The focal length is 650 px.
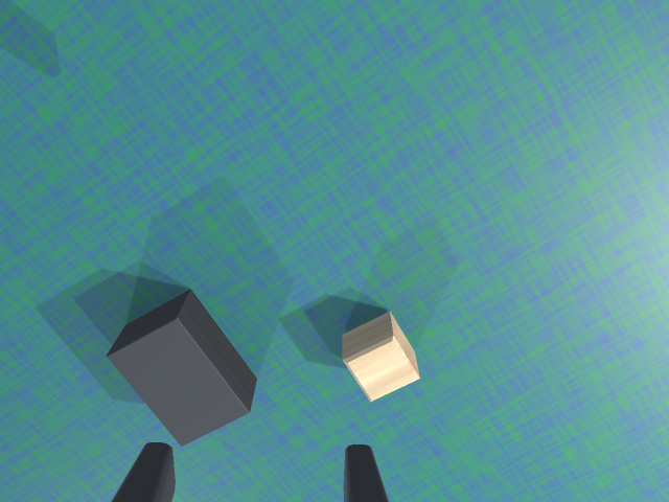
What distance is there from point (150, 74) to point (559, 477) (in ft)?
0.712

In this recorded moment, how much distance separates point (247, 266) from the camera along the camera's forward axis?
0.751ft

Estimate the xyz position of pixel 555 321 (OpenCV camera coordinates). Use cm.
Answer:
(8.0, 2.6, 23.6)

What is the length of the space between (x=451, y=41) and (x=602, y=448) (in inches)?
6.64

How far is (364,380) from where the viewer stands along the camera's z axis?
223 mm

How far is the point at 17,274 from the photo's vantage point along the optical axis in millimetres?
231

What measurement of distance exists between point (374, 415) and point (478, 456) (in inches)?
1.81

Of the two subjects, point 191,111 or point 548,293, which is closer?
point 191,111

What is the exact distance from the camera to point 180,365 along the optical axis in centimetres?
21.9

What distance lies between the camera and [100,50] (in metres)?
0.202

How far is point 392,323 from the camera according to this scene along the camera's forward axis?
0.226 meters

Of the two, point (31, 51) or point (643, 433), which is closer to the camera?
point (31, 51)

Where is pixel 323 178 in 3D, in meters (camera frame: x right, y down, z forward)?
(-0.004, -0.024, 0.216)

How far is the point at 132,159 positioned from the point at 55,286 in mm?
57

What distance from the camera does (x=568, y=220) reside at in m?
0.221

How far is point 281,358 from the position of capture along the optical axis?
0.797ft
